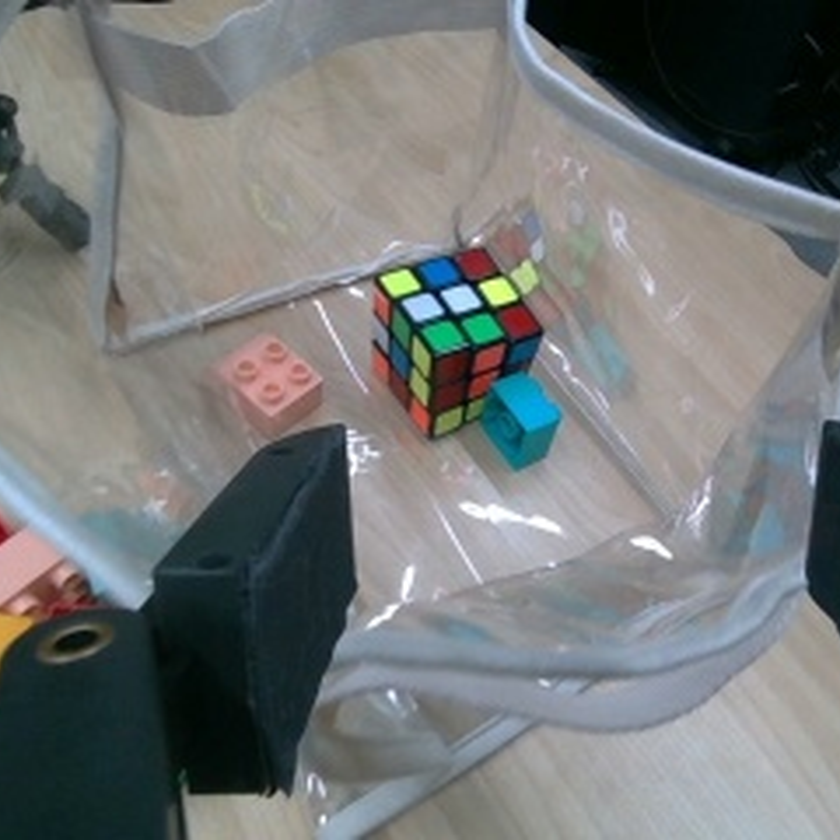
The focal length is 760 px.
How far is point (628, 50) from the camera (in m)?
1.661
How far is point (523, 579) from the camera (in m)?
0.321
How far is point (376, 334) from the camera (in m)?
0.360
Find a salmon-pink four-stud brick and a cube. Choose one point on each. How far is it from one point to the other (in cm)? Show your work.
Salmon-pink four-stud brick: at (267, 376), depth ~ 33.9 cm
Cube: at (460, 334), depth ~ 32.5 cm
Offset in the image plane ~ 8.8 cm
Depth offset = 33.9 - 32.5 = 1.4 cm
Straight-line distance = sqrt(offset in the image plane**2 + depth offset**2) = sqrt(8.8**2 + 1.4**2) = 8.9 cm
